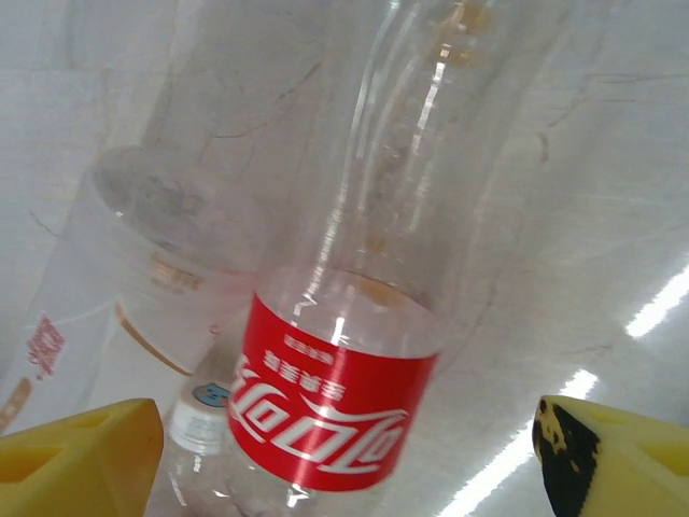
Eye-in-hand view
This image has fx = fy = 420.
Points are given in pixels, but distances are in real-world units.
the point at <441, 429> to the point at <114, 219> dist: 13.7 centimetres
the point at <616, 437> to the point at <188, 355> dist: 12.7 centimetres
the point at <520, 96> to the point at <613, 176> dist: 3.9 centimetres
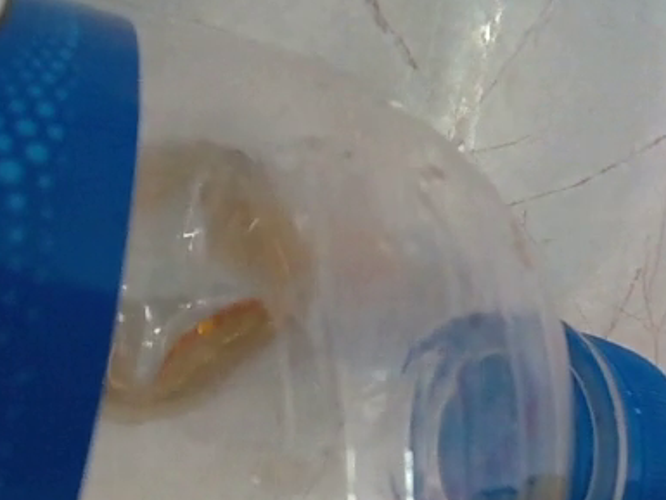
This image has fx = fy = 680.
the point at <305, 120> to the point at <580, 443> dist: 4.8 centimetres
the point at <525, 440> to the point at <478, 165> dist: 3.7 centimetres
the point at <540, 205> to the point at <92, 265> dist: 7.2 centimetres
